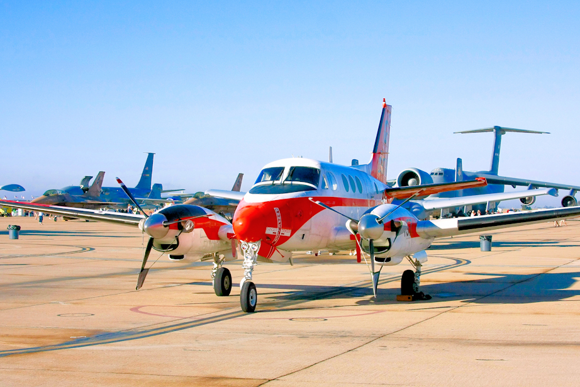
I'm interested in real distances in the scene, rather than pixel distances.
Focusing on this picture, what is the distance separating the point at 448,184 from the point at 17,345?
10470 mm

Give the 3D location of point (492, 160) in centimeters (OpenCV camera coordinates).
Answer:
(2243, -368, 6193)

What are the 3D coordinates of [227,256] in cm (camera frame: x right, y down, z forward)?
(-187, 188, 1697)

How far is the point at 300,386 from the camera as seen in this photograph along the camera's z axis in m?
6.13

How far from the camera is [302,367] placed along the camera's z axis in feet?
22.7

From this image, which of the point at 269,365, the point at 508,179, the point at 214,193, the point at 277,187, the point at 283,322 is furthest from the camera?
the point at 508,179

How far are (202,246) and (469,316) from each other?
6.29m

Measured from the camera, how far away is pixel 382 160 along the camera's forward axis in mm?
20603

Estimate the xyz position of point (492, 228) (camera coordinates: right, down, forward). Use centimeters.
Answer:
(463, 79, 1283)

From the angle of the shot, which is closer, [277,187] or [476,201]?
[277,187]

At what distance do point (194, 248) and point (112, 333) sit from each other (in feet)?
13.9

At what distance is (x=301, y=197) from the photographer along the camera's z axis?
1188cm

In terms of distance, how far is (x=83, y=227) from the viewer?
194 feet

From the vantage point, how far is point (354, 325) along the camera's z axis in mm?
9709

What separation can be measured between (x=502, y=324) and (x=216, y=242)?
6939 mm

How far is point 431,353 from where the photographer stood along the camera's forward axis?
295 inches

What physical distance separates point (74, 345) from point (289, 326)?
11.2 ft

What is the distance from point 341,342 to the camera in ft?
27.4

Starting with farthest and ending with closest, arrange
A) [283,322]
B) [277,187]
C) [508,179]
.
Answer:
[508,179]
[277,187]
[283,322]

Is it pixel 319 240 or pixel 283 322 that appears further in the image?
pixel 319 240

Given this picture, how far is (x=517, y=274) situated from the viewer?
17967 millimetres

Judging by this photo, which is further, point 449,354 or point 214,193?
point 214,193

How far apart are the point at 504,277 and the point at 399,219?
7019 millimetres
